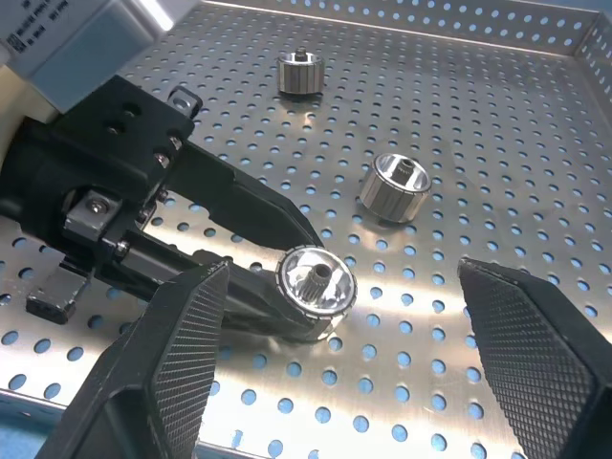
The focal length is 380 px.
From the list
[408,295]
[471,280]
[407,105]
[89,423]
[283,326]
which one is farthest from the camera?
[407,105]

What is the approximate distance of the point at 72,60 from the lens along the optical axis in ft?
0.24

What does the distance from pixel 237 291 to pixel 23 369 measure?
3.99 inches

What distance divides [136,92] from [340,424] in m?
0.15

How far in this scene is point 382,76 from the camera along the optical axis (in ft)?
1.10

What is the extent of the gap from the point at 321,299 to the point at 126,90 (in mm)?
103

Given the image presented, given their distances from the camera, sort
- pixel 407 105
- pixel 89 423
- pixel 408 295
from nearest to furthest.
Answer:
pixel 89 423 → pixel 408 295 → pixel 407 105

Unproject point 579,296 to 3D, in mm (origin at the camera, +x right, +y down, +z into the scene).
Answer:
(151, 37, 203)

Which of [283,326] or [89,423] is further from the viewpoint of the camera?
[283,326]

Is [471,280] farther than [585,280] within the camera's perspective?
No

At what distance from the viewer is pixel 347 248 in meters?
0.21

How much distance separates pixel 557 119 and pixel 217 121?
276mm

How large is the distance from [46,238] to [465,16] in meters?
0.42

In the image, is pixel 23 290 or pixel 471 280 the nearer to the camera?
pixel 471 280

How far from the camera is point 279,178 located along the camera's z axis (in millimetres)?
239

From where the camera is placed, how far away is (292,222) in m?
0.17

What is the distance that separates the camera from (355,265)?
0.20 metres

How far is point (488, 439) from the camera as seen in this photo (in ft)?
0.51

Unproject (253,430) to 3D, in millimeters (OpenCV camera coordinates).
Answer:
(-19, 80, 150)

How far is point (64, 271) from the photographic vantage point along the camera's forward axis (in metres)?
0.12

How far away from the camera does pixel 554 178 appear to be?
263mm

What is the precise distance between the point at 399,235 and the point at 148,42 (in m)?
0.17

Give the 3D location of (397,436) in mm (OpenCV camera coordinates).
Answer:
(39, 84, 153)
